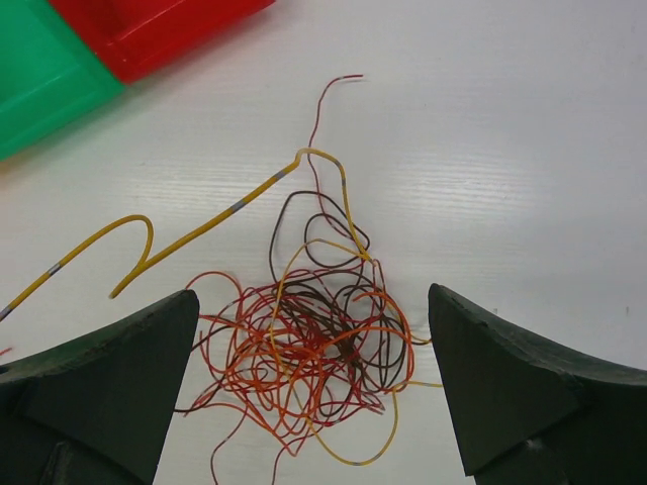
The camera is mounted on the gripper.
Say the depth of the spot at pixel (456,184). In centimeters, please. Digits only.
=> 29.0
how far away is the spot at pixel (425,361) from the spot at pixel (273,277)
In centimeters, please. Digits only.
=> 13.0
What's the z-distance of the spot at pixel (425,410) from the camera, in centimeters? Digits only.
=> 30.1
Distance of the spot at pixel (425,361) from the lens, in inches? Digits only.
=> 11.7
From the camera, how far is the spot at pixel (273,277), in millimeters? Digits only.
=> 302
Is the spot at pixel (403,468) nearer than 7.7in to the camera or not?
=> No.
